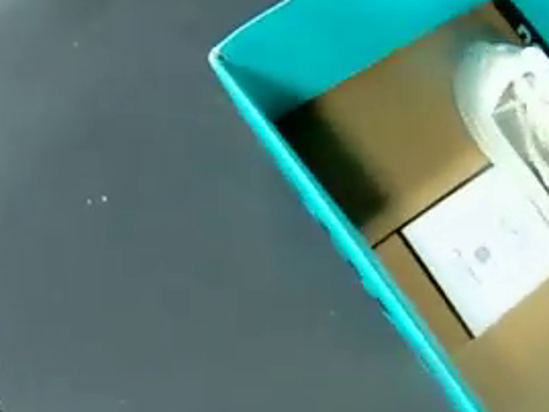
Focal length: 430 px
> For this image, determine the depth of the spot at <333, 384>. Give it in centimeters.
The depth is 33.9 centimeters.
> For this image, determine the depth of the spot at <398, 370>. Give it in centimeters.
The depth is 33.2 centimeters.
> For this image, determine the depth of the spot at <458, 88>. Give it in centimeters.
The depth is 34.7 centimeters.
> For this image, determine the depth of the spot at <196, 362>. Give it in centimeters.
The depth is 36.1 centimeters.
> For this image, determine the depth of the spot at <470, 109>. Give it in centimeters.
The depth is 33.5 centimeters.
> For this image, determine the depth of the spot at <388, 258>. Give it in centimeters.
The depth is 34.9 centimeters.
